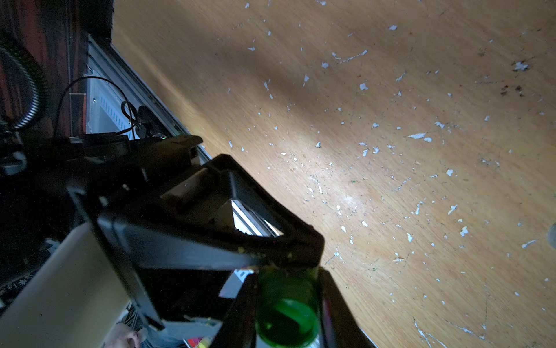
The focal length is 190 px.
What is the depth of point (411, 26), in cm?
17.7
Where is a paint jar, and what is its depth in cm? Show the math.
Position in the image: (286, 324)
Endpoints: (257, 307), (319, 308)
Size in the image = √((319 − 257)² + (308 − 307)²) = 62 px
Physical size ≈ 2.3 cm
Depth = focal length × physical size ÷ size in the image = 190 × 2.3 ÷ 62 = 7.0 cm
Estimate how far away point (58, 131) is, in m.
0.519
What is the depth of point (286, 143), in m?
0.270
